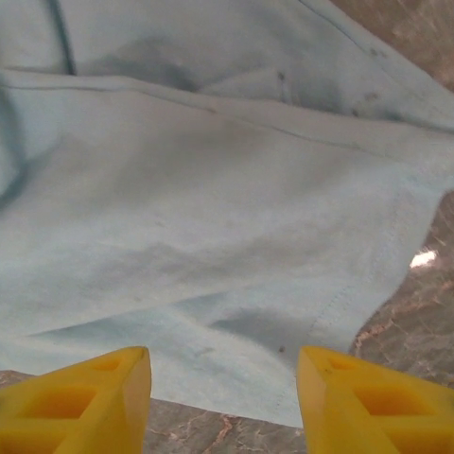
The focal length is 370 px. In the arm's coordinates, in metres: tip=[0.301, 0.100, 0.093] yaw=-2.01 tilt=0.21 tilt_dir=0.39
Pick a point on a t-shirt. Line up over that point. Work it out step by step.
T-shirt: at (200, 236)
Where the gripper would land: (246, 269)
Offset right in the picture ≈ -0.017 m
Offset up in the picture ≈ 0.013 m
Picture right, in the arm's axes = (cos(yaw), sin(yaw)) = (cos(-2.01), sin(-2.01)) = (-0.425, -0.905)
Picture up, in the arm's axes = (-sin(yaw), cos(yaw)) = (0.905, -0.425)
Move = offset right × picture right + offset up × picture up = -0.017 × (-0.425, -0.905) + 0.013 × (0.905, -0.425) = (0.019, 0.010) m
New position = tip + move = (0.301, 0.100) + (0.019, 0.010) = (0.320, 0.110) m
Distance to move = √(0.019² + 0.010²) = 0.021 m
Lined up to begin with (within 0.02 m)? 0.021 ≥ 0.02, so no
